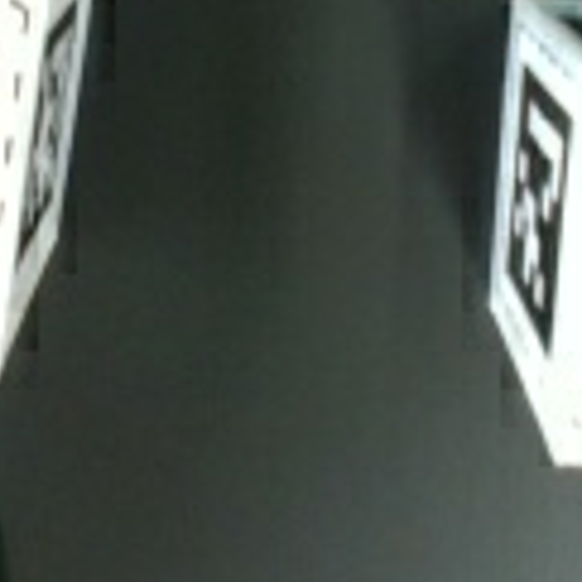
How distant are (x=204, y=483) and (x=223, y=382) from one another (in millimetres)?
12

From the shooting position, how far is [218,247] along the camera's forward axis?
0.128m

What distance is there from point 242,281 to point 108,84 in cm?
2.9

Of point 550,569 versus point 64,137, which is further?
point 550,569

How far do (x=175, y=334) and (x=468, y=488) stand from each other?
0.055 m

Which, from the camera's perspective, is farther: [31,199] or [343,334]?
[343,334]

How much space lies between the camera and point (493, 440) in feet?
0.451

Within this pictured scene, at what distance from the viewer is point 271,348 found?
0.434ft

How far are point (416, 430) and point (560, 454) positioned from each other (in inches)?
1.41

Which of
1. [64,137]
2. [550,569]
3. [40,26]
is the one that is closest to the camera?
[40,26]

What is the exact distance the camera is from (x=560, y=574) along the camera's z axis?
143 mm

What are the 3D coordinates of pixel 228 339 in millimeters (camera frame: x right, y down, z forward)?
(-11, 5, 132)

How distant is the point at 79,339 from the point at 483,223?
70mm

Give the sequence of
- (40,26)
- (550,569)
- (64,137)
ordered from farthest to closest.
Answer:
1. (550,569)
2. (64,137)
3. (40,26)

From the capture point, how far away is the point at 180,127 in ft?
0.406

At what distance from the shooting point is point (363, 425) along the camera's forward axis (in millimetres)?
136

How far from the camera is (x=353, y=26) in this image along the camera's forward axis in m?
0.121

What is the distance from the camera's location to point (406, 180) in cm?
12.7

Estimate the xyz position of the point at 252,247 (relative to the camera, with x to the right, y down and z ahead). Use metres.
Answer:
(-0.007, -0.004, 0.128)

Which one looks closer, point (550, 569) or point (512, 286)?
point (512, 286)

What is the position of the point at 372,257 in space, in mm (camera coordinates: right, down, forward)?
(14, -3, 129)

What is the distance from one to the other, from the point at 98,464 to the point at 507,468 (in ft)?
0.239

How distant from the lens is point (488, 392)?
135mm
